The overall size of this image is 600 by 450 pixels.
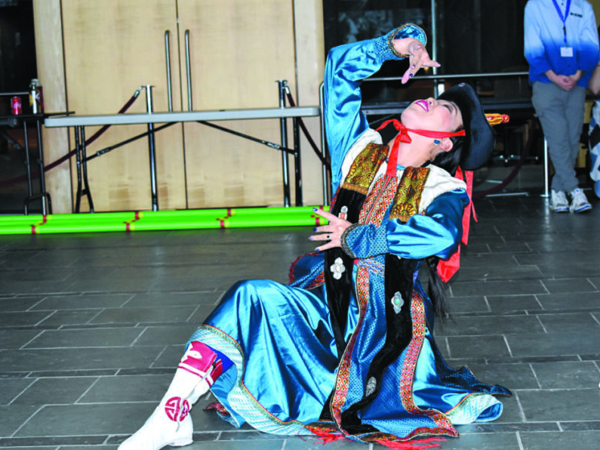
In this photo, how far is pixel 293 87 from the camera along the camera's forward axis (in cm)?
752

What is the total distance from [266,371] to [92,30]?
576 centimetres

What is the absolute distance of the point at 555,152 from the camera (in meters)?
6.57

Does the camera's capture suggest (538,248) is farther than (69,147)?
No

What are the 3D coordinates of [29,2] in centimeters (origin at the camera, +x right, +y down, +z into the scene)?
(-238, -196, 789)

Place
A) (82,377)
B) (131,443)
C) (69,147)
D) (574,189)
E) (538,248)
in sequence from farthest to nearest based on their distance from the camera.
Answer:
1. (69,147)
2. (574,189)
3. (538,248)
4. (82,377)
5. (131,443)

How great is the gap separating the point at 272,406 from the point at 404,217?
25.4 inches

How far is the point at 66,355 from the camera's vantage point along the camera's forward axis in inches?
134

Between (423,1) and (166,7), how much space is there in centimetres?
246

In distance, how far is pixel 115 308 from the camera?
13.6 ft

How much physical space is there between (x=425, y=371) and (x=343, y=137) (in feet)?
2.46

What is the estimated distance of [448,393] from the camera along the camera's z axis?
8.38 ft

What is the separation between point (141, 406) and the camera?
9.23ft

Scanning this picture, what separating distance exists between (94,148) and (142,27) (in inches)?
43.6

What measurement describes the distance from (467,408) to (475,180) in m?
6.86

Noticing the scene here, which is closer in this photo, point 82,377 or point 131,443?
point 131,443

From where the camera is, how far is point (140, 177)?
7709 millimetres

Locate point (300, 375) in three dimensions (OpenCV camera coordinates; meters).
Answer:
(0.00, 0.43, 2.52)

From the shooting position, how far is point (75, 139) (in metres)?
7.39

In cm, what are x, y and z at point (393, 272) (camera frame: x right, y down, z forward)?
(27, 13, 251)

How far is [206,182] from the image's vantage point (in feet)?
25.2

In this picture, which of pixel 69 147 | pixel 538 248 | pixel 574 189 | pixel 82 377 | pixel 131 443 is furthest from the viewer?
pixel 69 147

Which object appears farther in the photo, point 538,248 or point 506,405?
point 538,248
